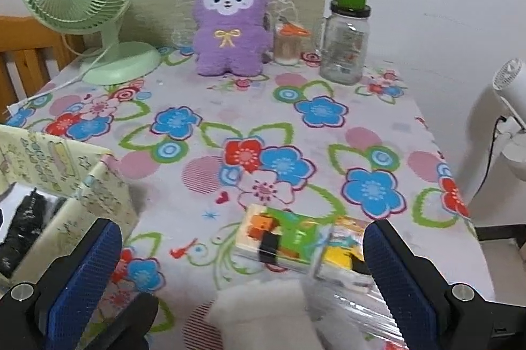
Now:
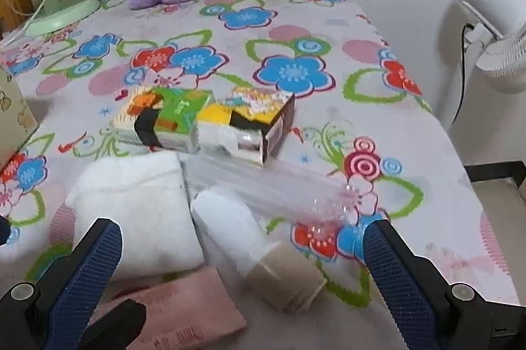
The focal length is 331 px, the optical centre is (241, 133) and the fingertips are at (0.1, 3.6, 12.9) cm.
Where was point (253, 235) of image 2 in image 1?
out of view
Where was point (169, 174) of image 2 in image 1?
[298, 303]
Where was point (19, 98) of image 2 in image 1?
[126, 198]
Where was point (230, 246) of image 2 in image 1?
out of view
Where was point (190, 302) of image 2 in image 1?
out of view
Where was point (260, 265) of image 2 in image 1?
out of view
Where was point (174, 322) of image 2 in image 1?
out of view
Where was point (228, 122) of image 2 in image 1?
[349, 266]
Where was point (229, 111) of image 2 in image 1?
[348, 254]
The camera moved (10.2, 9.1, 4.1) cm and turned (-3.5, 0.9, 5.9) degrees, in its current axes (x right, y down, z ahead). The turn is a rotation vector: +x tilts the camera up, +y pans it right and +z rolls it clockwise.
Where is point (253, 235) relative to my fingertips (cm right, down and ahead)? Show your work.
Match in image 1: out of view, so can't triangulate
Estimated depth ≈ 17.2 cm
Right of the camera ≈ 0.7 cm
Down from the camera ≈ 5.5 cm
From the fingertips = (right, down, depth) − fingertips = (0.7, 5.5, 17.2) − (0.1, 3.6, 12.9) = (0.6, 1.9, 4.3) cm
Would closing now pinch that exact spot? no
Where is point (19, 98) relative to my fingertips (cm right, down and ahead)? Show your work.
Match in image 1: (126, 198)
Lens distortion: too large to triangulate
Estimated depth ≈ 26.3 cm
Right of the camera ≈ -21.1 cm
Down from the camera ≈ -3.3 cm
From the fingertips = (right, down, depth) − fingertips = (-21.1, -3.3, 26.3) − (0.1, 3.6, 12.9) = (-21.2, -6.9, 13.4) cm
Would closing now pinch that exact spot? no
